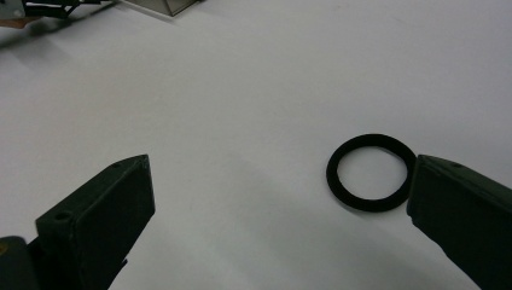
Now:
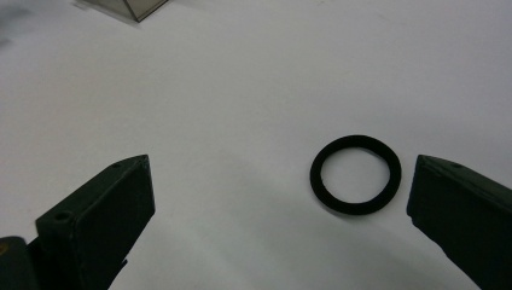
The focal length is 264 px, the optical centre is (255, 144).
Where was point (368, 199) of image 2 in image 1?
[386, 196]
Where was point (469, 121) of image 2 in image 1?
[490, 120]
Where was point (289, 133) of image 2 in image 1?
[305, 132]
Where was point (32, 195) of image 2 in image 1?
[60, 189]
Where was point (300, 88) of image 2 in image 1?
[316, 89]
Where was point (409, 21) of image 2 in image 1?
[426, 23]
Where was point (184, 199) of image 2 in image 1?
[202, 195]
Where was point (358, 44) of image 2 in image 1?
[373, 46]
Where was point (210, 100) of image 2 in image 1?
[228, 101]
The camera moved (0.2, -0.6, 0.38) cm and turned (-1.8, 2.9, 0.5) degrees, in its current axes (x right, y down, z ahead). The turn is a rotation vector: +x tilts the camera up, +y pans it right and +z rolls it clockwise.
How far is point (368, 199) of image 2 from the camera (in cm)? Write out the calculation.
Same point in image 1: (386, 196)
Lens distortion: small
Without the rotation = (386, 196) rotated by (1.8, -2.9, -0.5) degrees = (369, 185)
Shift in y = 185 - 199 = -14 px
Pixels from centre = 185 - 144 = 41 px
Depth = (focal length * move down - pixels from centre * move ahead) / shift = (264 * (-0.6) - 41 * 0.38) / (-14) = (-158.4 - 15.58) / (-14) = -173.98 / (-14) = 12.4 cm
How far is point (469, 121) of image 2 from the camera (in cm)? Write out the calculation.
Same point in image 1: (490, 120)
Lens distortion: small
Without the rotation = (490, 120) rotated by (1.8, -2.9, -0.5) degrees = (468, 111)
Shift in y = 111 - 121 = -10 px
Pixels from centre = 111 - 144 = -33 px
Depth = (focal length * move down - pixels from centre * move ahead) / shift = (264 * (-0.6) - (-33) * 0.38) / (-10) = (-158.4 - (-12.54)) / (-10) = -145.86 / (-10) = 14.6 cm
